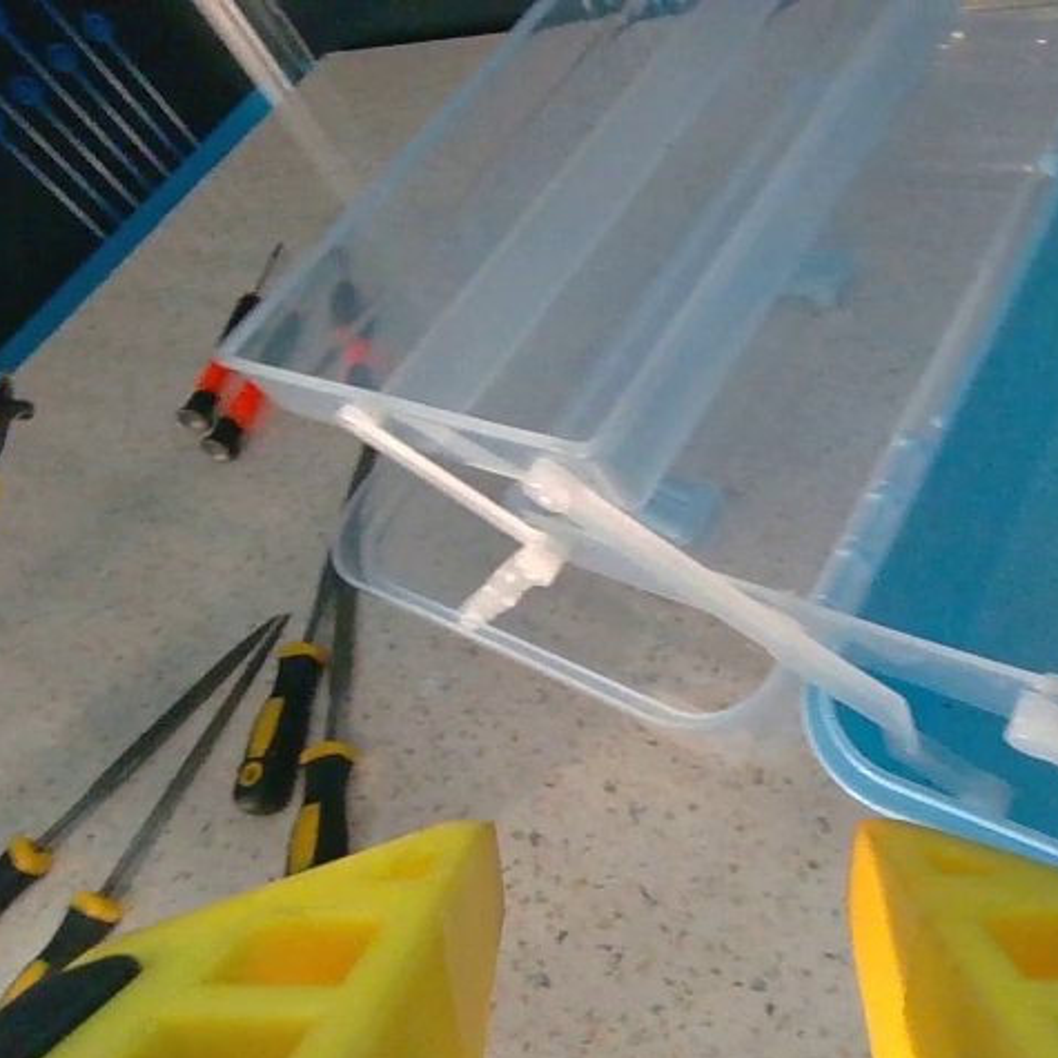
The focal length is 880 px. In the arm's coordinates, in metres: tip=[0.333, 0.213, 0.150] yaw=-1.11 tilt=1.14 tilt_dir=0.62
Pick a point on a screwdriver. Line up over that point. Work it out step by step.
Screwdriver: pixel (94, 912)
Going straight down, the gripper lands at: (870, 1044)
Offset right in the image ~ -0.244 m
Offset up in the image ~ 0.048 m
Image right, in the arm's axes = (cos(yaw), sin(yaw)) = (cos(-1.11), sin(-1.11)) = (0.445, -0.896)
Image up, in the arm's axes = (-sin(yaw), cos(yaw)) = (0.896, 0.445)
Move = offset right * image right + offset up * image up = -0.244 * (0.445, -0.896) + 0.048 * (0.896, 0.445) = (-0.066, 0.240) m
Target = tip + move = (0.333, 0.213) + (-0.066, 0.240) = (0.267, 0.453) m
Length of the move = sqrt((-0.066)**2 + 0.240**2) = 0.249 m
Already lined up (within 0.02 m)? 0.249 >= 0.02, so no
